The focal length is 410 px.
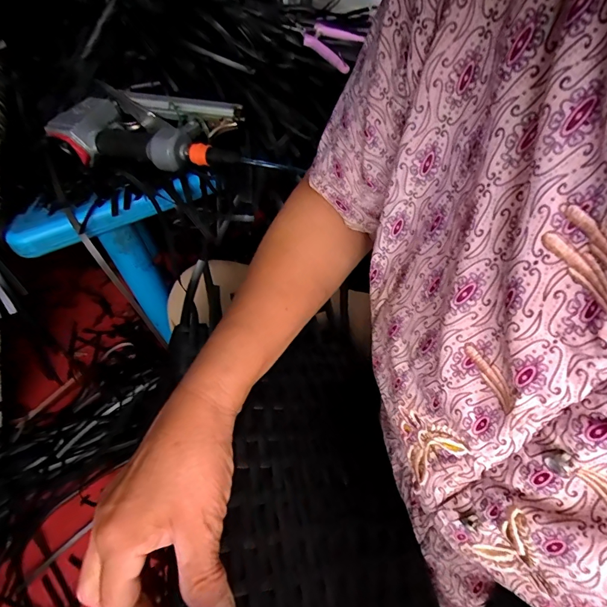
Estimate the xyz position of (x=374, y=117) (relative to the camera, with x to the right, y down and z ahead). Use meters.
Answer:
(0.043, -0.114, 0.248)

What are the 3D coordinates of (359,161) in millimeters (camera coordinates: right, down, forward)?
(39, -99, 281)

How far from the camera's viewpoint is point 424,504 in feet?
0.839

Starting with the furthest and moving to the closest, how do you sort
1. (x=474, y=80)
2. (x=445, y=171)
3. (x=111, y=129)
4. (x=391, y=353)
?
1. (x=111, y=129)
2. (x=391, y=353)
3. (x=445, y=171)
4. (x=474, y=80)

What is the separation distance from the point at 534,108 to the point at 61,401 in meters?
1.022

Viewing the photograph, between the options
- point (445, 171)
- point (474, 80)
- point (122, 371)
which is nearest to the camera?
point (474, 80)

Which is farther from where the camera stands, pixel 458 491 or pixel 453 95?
pixel 458 491

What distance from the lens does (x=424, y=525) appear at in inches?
11.95

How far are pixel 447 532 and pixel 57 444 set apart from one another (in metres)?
0.853

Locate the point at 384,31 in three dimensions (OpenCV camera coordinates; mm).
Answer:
(44, -146, 218)

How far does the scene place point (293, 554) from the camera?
0.890ft

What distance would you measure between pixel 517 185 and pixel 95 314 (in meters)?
1.166

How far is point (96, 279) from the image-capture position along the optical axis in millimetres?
1140

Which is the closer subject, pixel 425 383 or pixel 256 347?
pixel 425 383

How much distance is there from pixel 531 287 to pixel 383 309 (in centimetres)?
12.0

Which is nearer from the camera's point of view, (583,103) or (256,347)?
(583,103)

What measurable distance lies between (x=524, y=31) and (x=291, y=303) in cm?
20.2

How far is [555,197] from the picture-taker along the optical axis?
15.0 cm

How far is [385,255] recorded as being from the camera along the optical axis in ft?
0.905

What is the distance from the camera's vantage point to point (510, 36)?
0.528 ft

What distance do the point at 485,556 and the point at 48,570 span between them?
79.9 cm

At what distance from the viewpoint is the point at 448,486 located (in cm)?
23.9

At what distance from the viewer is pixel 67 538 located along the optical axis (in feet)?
2.438
